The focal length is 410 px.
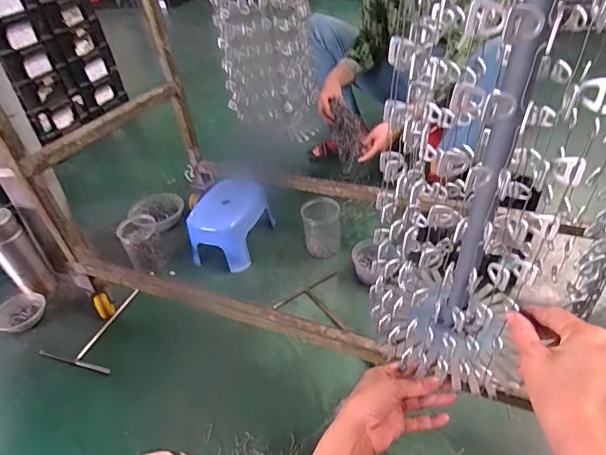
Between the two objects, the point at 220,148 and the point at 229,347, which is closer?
the point at 229,347

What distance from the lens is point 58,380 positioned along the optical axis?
938mm

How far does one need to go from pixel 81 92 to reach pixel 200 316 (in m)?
1.441

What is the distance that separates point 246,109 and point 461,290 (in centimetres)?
76.1

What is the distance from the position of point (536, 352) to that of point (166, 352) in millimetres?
824

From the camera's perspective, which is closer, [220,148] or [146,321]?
[146,321]

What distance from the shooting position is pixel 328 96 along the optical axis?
4.193ft

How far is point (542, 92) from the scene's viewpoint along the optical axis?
0.443m

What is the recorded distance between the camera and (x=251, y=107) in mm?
1043

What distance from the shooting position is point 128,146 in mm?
1905

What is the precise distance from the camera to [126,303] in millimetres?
1078

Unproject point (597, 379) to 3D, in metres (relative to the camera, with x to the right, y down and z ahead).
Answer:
(0.199, 0.102, 0.270)

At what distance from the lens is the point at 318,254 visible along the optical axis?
3.799 feet

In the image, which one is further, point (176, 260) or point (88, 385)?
point (176, 260)

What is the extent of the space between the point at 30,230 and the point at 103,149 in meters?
0.820

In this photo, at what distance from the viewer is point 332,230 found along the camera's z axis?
112.2 cm

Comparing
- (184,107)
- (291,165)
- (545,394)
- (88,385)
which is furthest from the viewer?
(291,165)

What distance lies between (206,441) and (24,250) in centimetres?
68.1

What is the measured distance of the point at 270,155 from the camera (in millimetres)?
1838

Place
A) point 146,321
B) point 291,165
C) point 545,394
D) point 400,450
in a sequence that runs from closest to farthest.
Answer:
point 545,394
point 400,450
point 146,321
point 291,165

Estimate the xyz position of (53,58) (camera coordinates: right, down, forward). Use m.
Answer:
(-1.032, -0.700, 1.761)

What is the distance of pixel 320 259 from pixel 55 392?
2.237 ft

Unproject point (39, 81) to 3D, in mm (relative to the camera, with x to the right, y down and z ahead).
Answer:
(-1063, -591, 1724)
